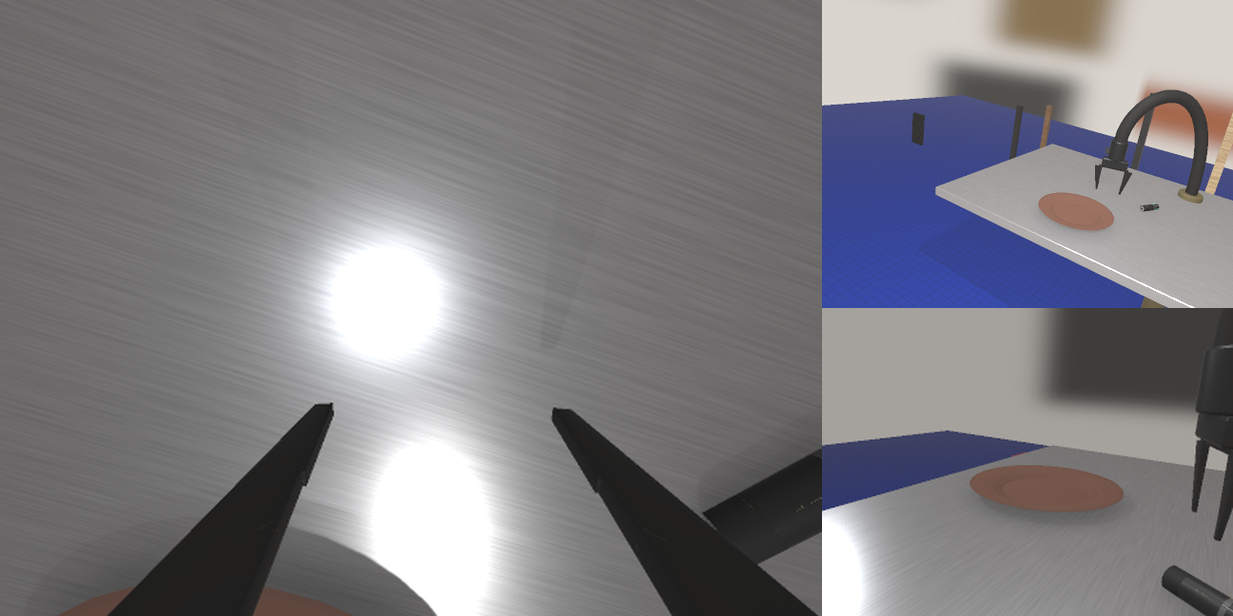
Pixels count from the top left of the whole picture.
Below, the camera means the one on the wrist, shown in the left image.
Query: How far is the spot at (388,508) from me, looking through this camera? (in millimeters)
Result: Depth: 163 mm.
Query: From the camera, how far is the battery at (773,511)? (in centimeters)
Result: Approximately 14.1 cm.
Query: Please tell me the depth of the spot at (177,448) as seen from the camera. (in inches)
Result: That's 6.1 in.
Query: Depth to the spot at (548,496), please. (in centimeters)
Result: Estimated at 16.0 cm.
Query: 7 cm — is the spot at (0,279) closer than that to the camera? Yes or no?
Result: no
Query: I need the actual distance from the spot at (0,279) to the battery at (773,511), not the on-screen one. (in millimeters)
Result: About 300 mm, straight-line.
